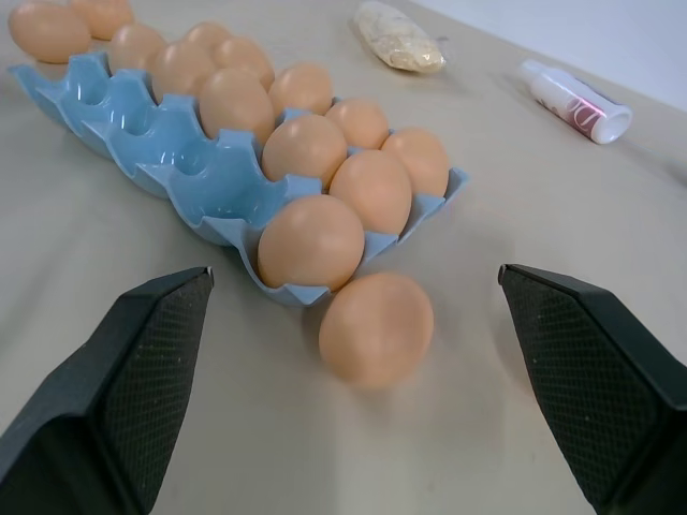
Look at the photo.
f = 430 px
Can you tell how much farther the camera is from the surface at (203, 91) than from the surface at (354, 327)? Give it in centimeters. Number only.
9.7
From the camera's point of view, how much farther is the surface at (421, 68) than the smooth tan-orange loose egg at pixel (375, 327)? Give it in centimeters. Number only. Answer "unknown" if you can't see it.
26.9
